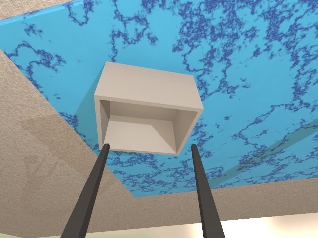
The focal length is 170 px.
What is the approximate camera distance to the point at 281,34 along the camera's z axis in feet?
0.742

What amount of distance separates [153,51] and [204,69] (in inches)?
3.26

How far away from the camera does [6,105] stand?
116.8 cm

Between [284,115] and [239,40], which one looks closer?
[239,40]

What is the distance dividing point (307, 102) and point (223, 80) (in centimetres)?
18.4

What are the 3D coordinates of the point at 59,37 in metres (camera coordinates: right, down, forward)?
(-0.130, -0.106, 0.219)

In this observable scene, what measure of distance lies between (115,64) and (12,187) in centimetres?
278.0

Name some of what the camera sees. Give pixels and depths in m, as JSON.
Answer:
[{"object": "bin", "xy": [145, 119], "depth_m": 0.329}]

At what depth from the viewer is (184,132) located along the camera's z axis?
0.262 meters

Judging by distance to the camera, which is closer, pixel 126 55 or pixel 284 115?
pixel 126 55

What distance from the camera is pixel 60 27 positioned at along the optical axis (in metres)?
0.210

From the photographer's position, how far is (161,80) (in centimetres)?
24.0

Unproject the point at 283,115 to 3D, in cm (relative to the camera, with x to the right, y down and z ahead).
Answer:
(25.6, -0.8, 34.3)

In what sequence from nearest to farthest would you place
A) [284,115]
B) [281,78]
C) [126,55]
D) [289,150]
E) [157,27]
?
[157,27]
[126,55]
[281,78]
[284,115]
[289,150]

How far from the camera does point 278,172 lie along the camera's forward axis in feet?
1.760

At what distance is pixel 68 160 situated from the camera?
171.9 cm

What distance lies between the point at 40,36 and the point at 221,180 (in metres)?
0.596

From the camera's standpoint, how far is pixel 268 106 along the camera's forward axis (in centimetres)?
32.4
